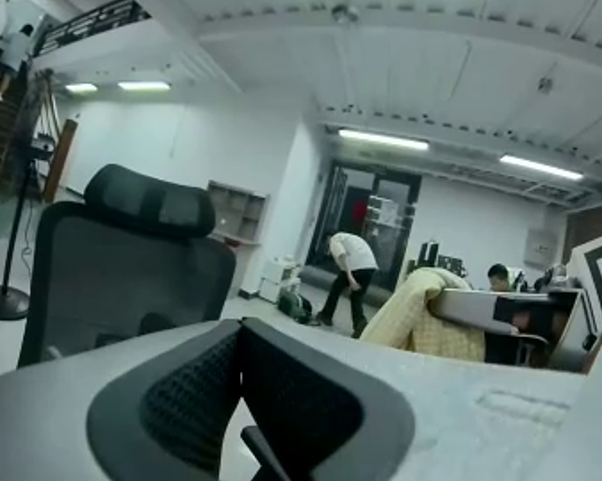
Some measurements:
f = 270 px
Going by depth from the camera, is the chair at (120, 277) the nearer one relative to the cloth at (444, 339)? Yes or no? no
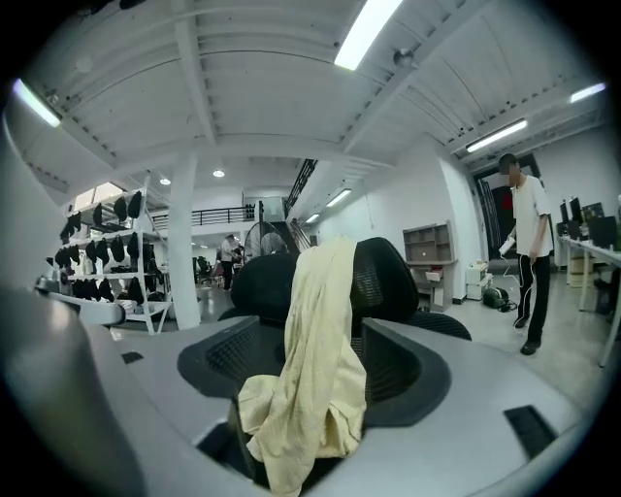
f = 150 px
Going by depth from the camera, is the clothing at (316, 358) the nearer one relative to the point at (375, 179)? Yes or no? yes
